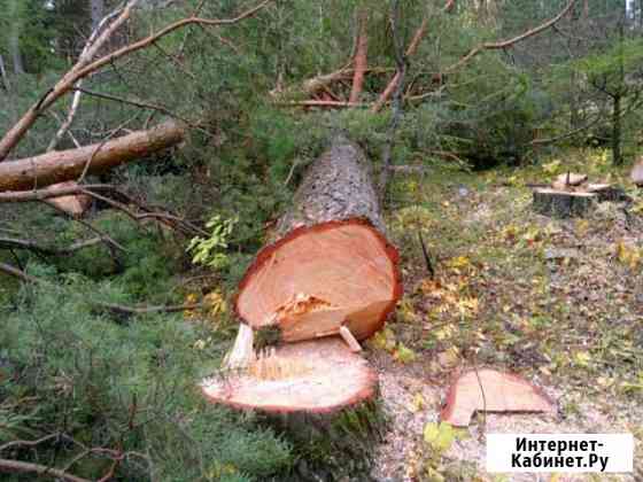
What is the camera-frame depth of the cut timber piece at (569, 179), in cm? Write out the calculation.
Edge pixels: (553, 182), (587, 179)
Physical span across the view ≈ 29.9 cm
Span in the image = √((587 - 553)² + (182 - 179)²) = 34 px
Focal length ≈ 500 px
Distance = focal length × physical span / span in the image = 500 × 29.9 / 34 = 439.7 cm
